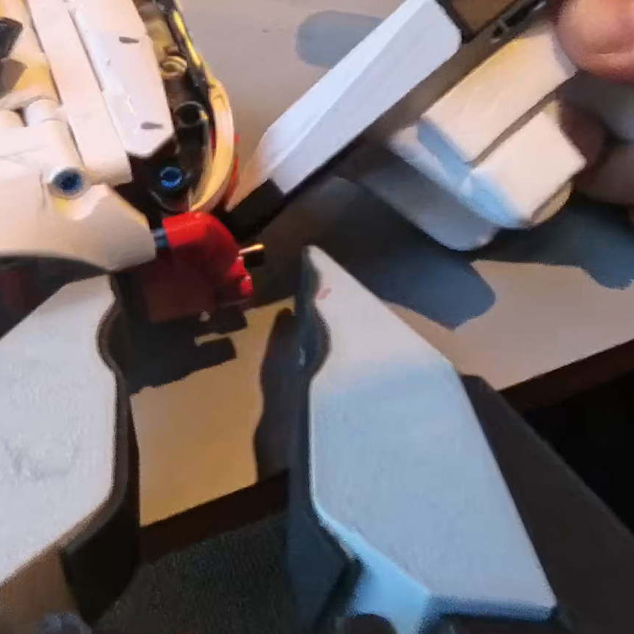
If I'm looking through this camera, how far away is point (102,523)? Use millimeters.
67 millimeters
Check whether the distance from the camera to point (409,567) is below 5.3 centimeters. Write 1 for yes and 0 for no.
0
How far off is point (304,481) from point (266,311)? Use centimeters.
9.7 centimeters
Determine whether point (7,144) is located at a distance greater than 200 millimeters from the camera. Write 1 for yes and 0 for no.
0
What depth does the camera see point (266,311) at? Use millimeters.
170 millimeters
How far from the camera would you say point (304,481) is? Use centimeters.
7.7 centimeters
